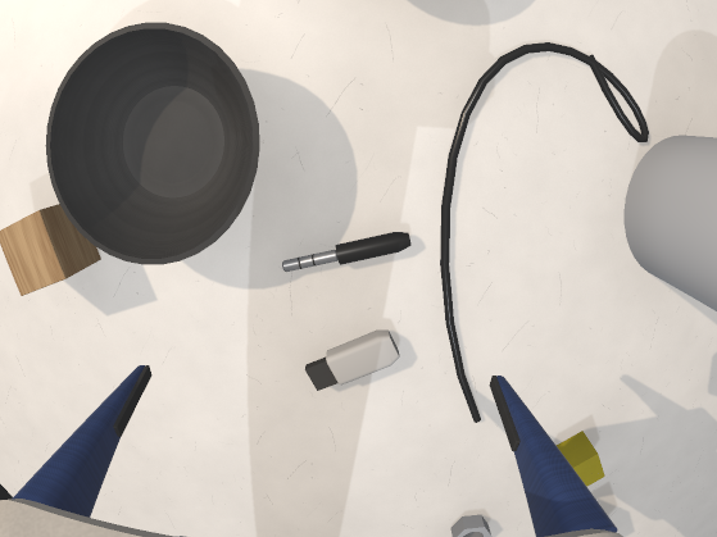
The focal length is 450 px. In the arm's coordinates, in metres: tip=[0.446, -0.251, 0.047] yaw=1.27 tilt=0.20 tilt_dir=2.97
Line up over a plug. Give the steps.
Plug: at (353, 251)
Where the gripper would land: (337, 261)
Offset right in the image ≈ 0.009 m
Offset up in the image ≈ 0.009 m
Image right, in the arm's axes = (cos(yaw), sin(yaw)) = (cos(1.27), sin(1.27)) = (0.296, 0.955)
Image up, in the arm's axes = (-sin(yaw), cos(yaw)) = (-0.955, 0.296)
Move = offset right * image right + offset up * image up = 0.009 * (0.296, 0.955) + 0.009 * (-0.955, 0.296) = (-0.006, 0.011) m
Target = tip + move = (0.446, -0.251) + (-0.006, 0.011) = (0.440, -0.240) m
Distance to move = sqrt((-0.006)^2 + 0.011^2) = 0.013 m
Lined up already (within 0.02 m)? 0.013 < 0.02, so yes
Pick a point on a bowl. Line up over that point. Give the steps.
Bowl: at (153, 144)
Where the gripper would land: (337, 261)
Offset right in the image ≈ -0.101 m
Offset up in the image ≈ 0.064 m
Image right, in the arm's axes = (cos(yaw), sin(yaw)) = (cos(1.27), sin(1.27)) = (0.296, 0.955)
Image up, in the arm's axes = (-sin(yaw), cos(yaw)) = (-0.955, 0.296)
Move = offset right * image right + offset up * image up = -0.101 * (0.296, 0.955) + 0.064 * (-0.955, 0.296) = (-0.091, -0.078) m
Target = tip + move = (0.446, -0.251) + (-0.091, -0.078) = (0.355, -0.329) m
Distance to move = sqrt((-0.091)^2 + (-0.078)^2) = 0.120 m
Lined up already (within 0.02 m)? 0.120 >= 0.02, so no
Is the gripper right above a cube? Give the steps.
Cube: at (45, 249)
Where the gripper would land: (337, 261)
Offset right in the image ≈ -0.155 m
Offset up in the image ≈ 0.013 m
Image right, in the arm's axes = (cos(yaw), sin(yaw)) = (cos(1.27), sin(1.27)) = (0.296, 0.955)
Image up, in the arm's axes = (-sin(yaw), cos(yaw)) = (-0.955, 0.296)
Move = offset right * image right + offset up * image up = -0.155 * (0.296, 0.955) + 0.013 * (-0.955, 0.296) = (-0.058, -0.144) m
Target = tip + move = (0.446, -0.251) + (-0.058, -0.144) = (0.388, -0.395) m
Distance to move = sqrt((-0.058)^2 + (-0.144)^2) = 0.155 m
Lined up (within 0.02 m)? 0.155 >= 0.02, so no
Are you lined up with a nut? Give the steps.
Nut: at (471, 526)
Where the gripper would land: (337, 261)
Offset right in the image ≈ 0.100 m
Offset up in the image ≈ -0.198 m
Image right, in the arm's axes = (cos(yaw), sin(yaw)) = (cos(1.27), sin(1.27)) = (0.296, 0.955)
Image up, in the arm's axes = (-sin(yaw), cos(yaw)) = (-0.955, 0.296)
Move = offset right * image right + offset up * image up = 0.100 * (0.296, 0.955) + (-0.198) * (-0.955, 0.296) = (0.219, 0.037) m
Target = tip + move = (0.446, -0.251) + (0.219, 0.037) = (0.665, -0.214) m
Distance to move = sqrt(0.219^2 + 0.037^2) = 0.222 m
Lined up (within 0.02 m)? 0.222 >= 0.02, so no
